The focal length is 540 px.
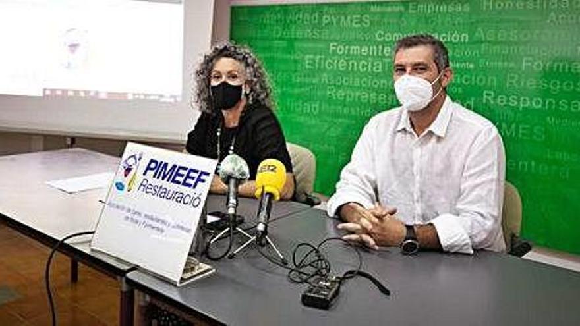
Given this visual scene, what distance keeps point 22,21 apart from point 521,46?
287 cm

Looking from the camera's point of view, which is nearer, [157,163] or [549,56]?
[157,163]

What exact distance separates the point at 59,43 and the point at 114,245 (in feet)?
7.95

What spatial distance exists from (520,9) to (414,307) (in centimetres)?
168

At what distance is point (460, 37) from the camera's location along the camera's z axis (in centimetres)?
249

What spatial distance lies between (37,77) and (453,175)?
8.99ft

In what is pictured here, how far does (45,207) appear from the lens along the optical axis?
5.75ft

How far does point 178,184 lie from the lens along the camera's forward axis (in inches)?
50.8

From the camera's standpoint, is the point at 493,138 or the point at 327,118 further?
the point at 327,118

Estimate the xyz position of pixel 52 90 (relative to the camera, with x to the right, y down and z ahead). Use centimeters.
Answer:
(-152, -46, 346)

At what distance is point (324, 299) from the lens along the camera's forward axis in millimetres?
1109

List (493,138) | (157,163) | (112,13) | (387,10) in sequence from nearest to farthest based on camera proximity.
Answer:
(157,163), (493,138), (387,10), (112,13)

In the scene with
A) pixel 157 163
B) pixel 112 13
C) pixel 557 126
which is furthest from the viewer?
pixel 112 13

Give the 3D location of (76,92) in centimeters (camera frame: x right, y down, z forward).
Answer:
(-136, -45, 345)

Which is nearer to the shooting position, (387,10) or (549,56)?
(549,56)

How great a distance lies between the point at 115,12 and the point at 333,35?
1394 millimetres

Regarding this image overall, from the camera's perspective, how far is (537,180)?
7.61ft

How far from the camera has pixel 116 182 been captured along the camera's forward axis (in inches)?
55.7

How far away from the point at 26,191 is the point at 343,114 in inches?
64.9

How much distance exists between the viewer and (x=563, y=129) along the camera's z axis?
87.4 inches

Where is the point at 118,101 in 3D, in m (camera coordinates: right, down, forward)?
(-1.10, -0.39, 3.46)

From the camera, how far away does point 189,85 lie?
343 centimetres

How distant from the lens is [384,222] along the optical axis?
1509mm
